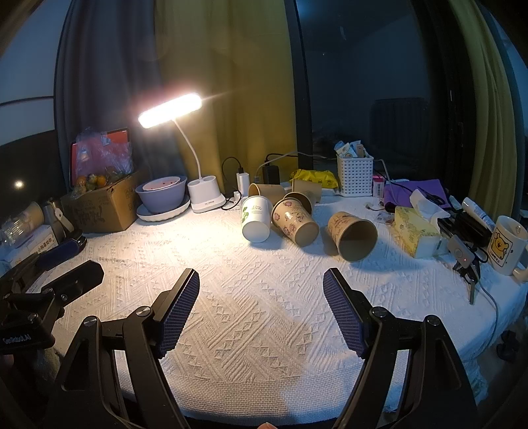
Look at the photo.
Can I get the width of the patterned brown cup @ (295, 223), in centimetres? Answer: About 5.9 cm across.
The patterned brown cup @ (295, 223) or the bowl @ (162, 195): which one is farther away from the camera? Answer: That would be the bowl.
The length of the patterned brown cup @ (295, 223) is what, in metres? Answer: Maybe 0.102 m.
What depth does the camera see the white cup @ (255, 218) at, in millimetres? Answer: The depth is 383 mm.
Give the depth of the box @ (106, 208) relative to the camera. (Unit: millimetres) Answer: 438 mm.
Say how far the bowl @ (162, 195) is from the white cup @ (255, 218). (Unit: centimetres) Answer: Estimated: 29.4 cm.
